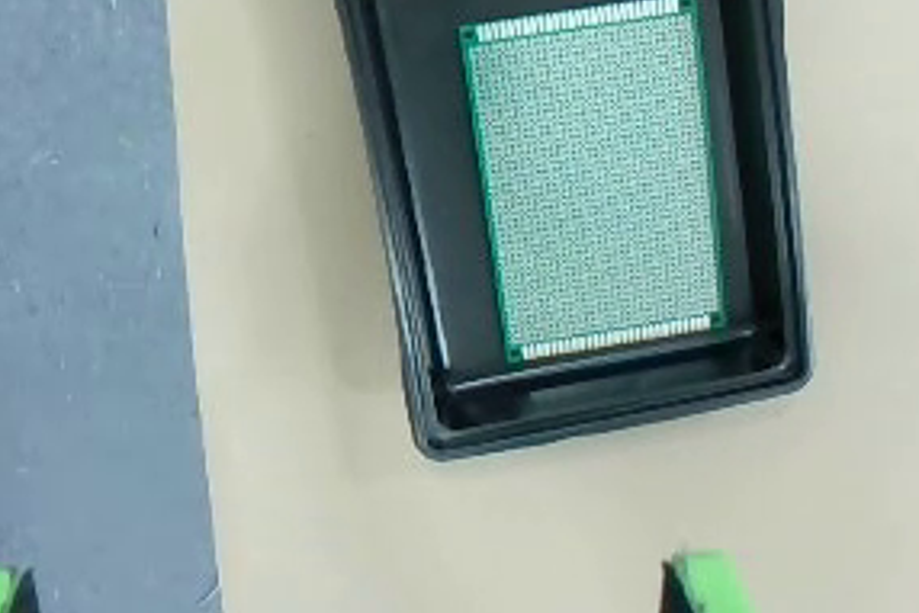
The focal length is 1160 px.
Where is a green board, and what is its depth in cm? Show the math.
Pixel: (589, 101)
Endpoints: (576, 12), (624, 345)
Apparent size = √((624 − 576)² + (345 − 12)²) = 336 px
Physical size ≈ 11.9 cm
Depth = focal length × physical size ÷ apparent size = 1160 × 11.9 ÷ 336 = 41.1 cm
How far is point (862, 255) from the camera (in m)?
0.39
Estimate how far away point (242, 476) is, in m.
0.42
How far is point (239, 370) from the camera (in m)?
0.41
